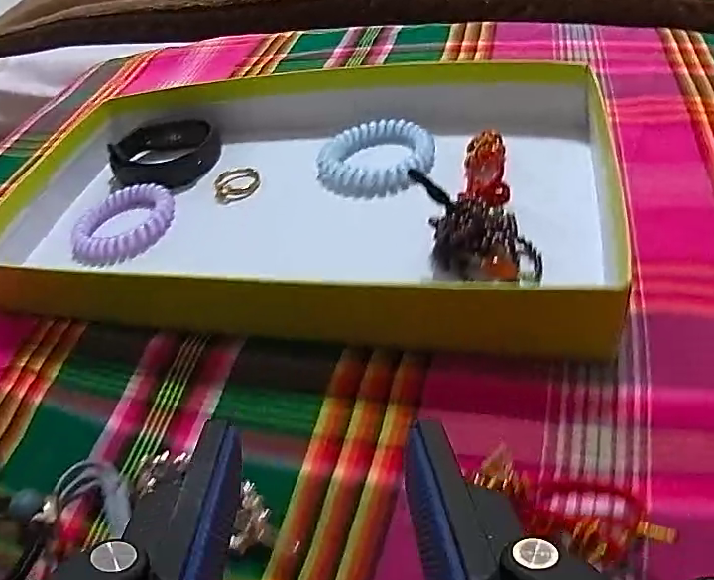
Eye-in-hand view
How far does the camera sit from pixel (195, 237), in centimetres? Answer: 26.6 centimetres
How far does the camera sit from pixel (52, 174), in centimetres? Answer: 30.1 centimetres
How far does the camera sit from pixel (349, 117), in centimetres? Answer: 30.7 centimetres
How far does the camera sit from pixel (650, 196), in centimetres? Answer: 23.5 centimetres
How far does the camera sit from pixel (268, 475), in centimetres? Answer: 17.8 centimetres
